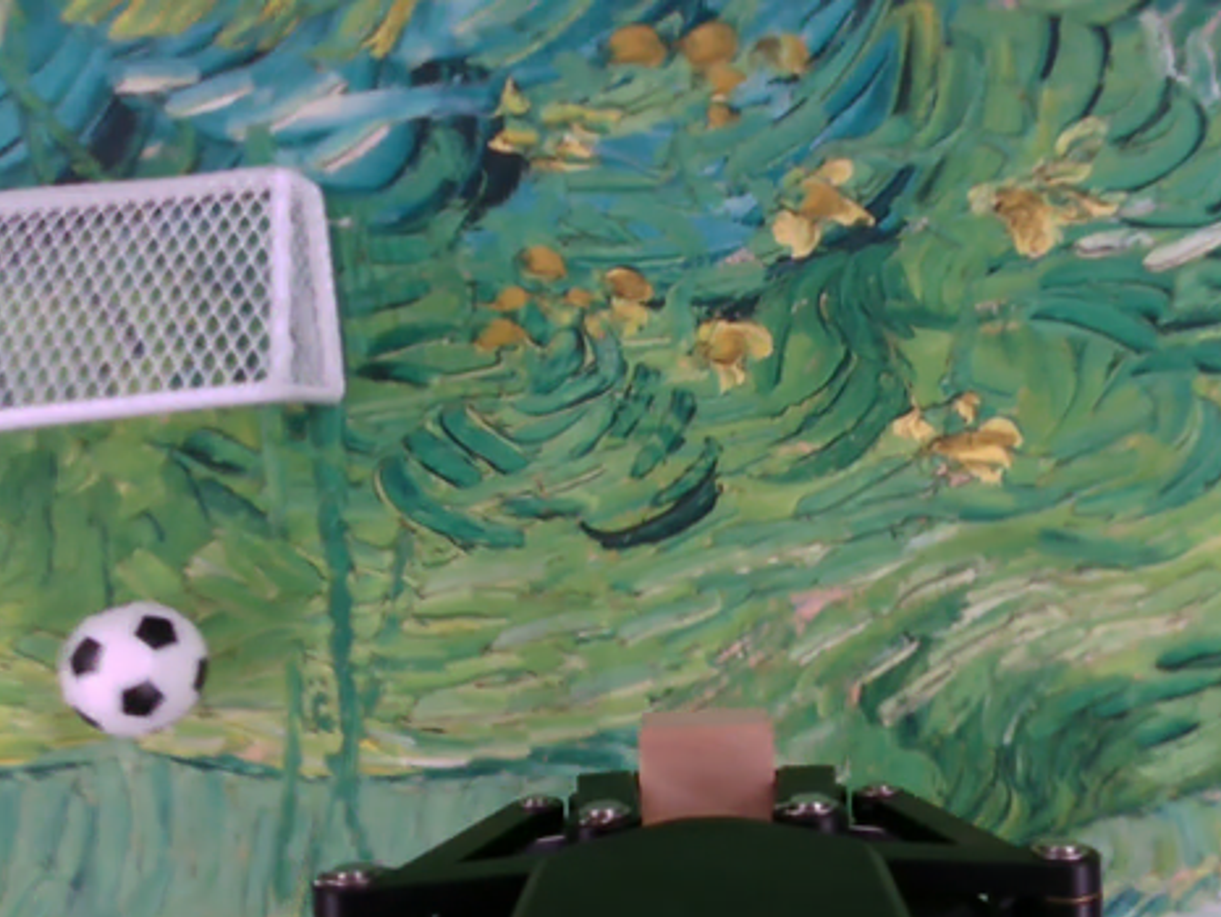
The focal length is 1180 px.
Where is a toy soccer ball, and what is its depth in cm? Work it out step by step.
Location: (129, 666)
Opposite edges: (132, 603), (132, 737)
Apparent span = 737 - 603 = 134 px
Physical span ≈ 3.4 cm
Depth = focal length * physical span / apparent span = 1180 * 3.4 / 134 = 29.9 cm
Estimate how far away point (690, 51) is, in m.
0.341
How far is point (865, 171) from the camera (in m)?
0.344
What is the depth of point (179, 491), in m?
0.335
